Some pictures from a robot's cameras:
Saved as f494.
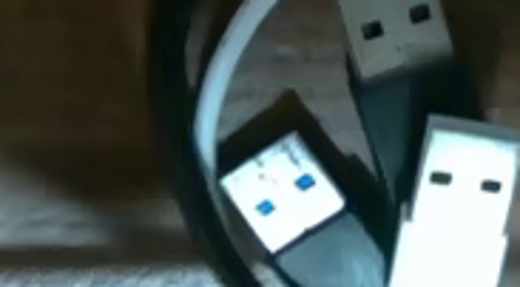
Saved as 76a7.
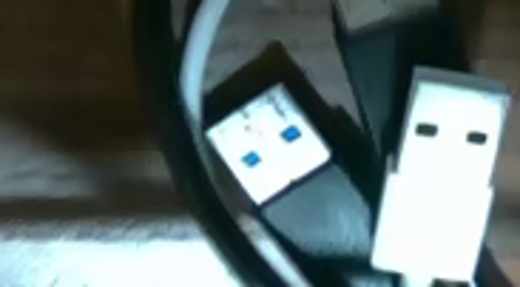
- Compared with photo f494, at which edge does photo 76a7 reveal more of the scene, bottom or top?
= bottom
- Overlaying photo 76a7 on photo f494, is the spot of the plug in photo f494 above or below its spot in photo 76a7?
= below
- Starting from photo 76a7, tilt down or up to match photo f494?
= up
